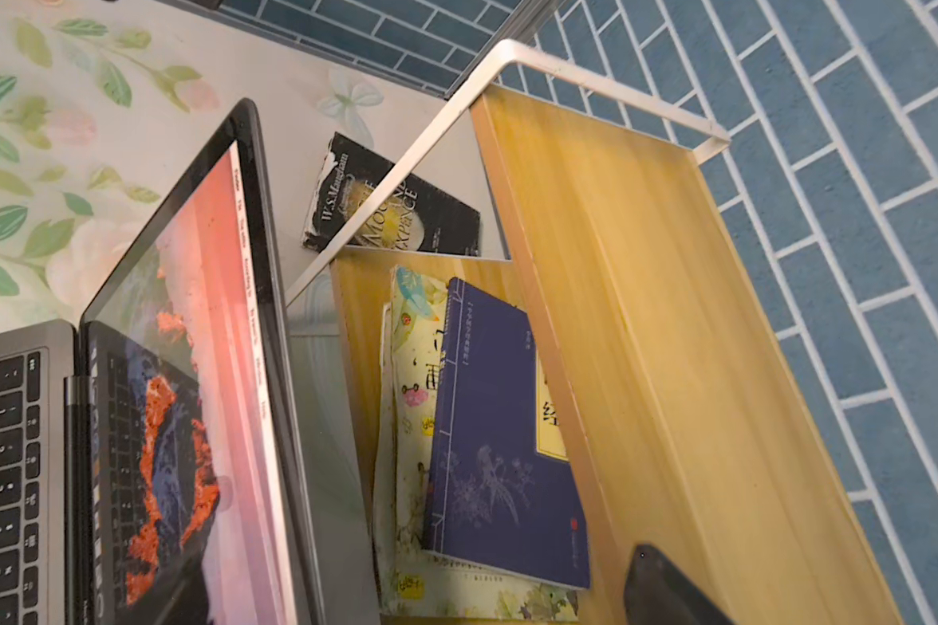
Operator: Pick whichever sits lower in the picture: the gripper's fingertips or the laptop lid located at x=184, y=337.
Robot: the gripper's fingertips
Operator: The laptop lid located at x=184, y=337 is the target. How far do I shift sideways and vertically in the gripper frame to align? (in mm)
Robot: left: 96 mm, then down: 43 mm
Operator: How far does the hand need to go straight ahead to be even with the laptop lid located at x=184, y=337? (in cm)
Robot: 13.2 cm
